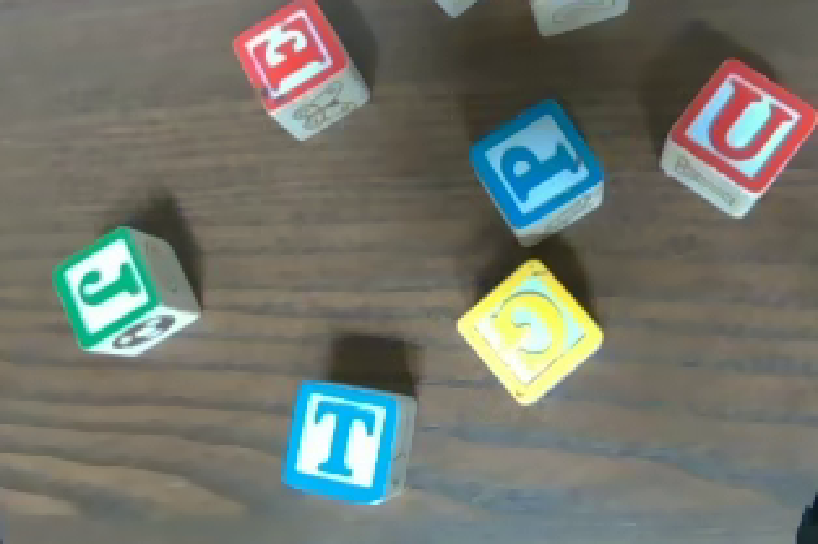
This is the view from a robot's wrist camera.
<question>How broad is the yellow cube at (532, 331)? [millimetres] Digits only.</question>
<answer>29</answer>
